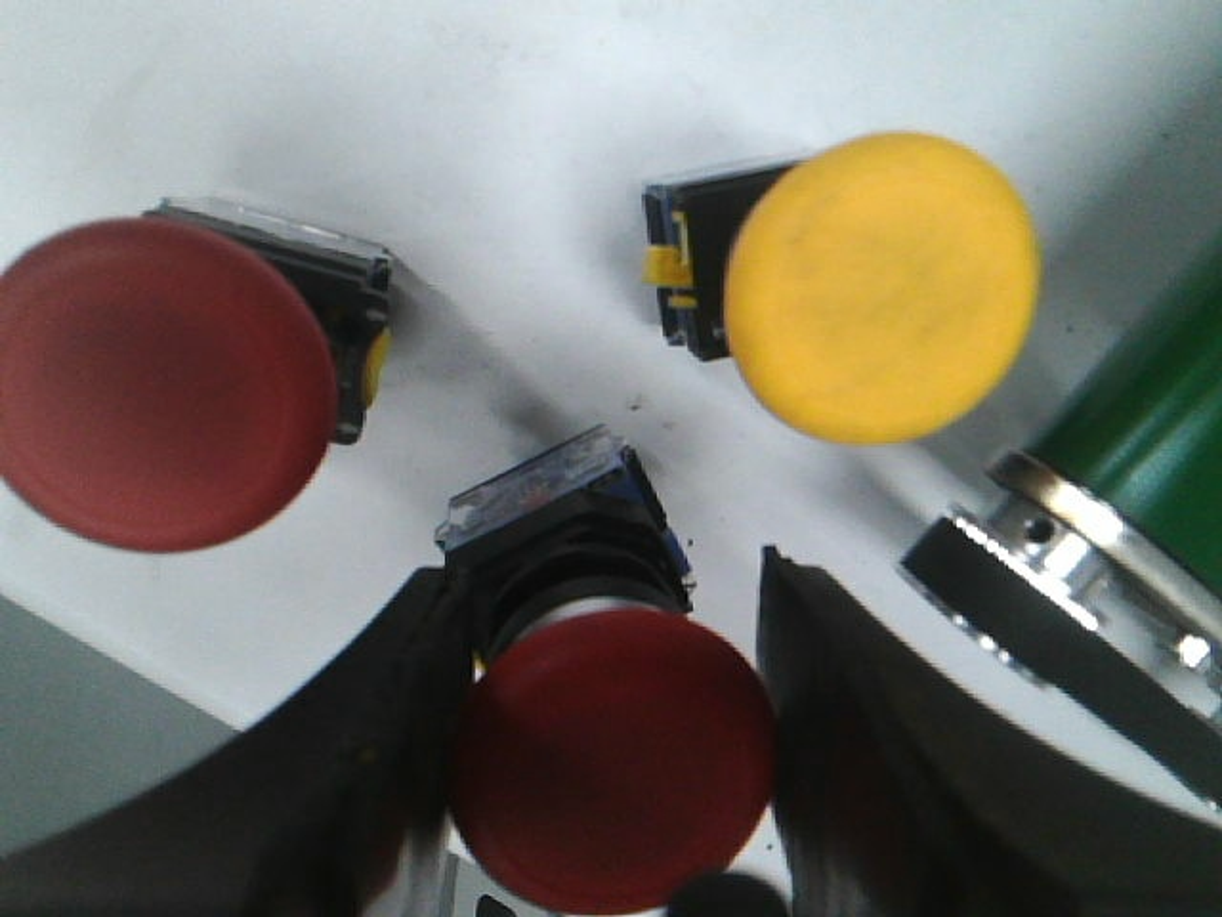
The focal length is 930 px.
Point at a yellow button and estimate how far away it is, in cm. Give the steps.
Pixel: (884, 268)
Edge pixels: (726, 288), (1037, 288)
Apparent span = 1037 - 726 = 311 px
Physical span: about 3.7 cm
Distance = focal length * physical span / apparent span = 930 * 3.7 / 311 = 11.1 cm
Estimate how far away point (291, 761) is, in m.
0.075
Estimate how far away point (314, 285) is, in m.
0.137
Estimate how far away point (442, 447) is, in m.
0.186
